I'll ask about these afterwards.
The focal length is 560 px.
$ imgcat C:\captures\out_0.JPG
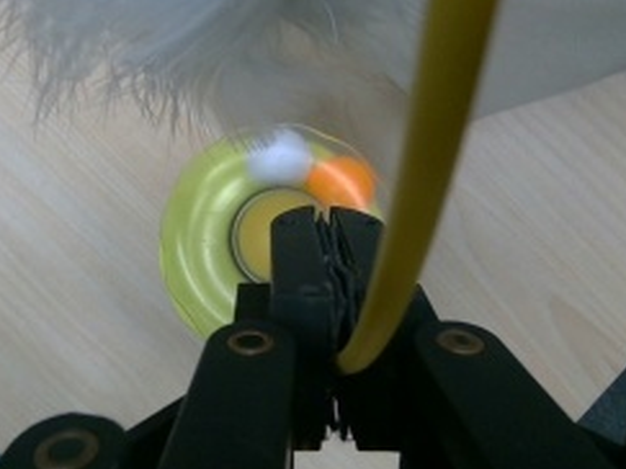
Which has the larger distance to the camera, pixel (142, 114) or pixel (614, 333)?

Pixel (614, 333)

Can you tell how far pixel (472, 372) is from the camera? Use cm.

6.9 centimetres

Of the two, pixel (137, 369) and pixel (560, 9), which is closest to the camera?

Pixel (560, 9)

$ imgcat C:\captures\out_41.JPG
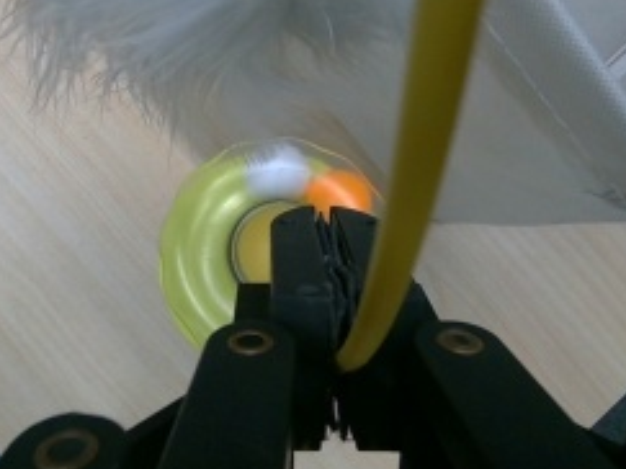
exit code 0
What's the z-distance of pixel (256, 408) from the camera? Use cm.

6.2 centimetres

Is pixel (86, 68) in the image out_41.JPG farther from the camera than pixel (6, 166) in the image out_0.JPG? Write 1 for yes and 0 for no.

1

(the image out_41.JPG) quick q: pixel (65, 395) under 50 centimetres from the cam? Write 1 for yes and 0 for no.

1

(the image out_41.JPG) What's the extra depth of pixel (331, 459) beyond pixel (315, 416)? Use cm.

25.5 centimetres

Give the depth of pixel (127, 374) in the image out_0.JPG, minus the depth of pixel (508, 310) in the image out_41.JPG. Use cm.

-7.3 centimetres

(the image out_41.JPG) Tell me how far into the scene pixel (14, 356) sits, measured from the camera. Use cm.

30.8 centimetres

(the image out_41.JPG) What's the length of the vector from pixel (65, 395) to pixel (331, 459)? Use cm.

15.9 centimetres

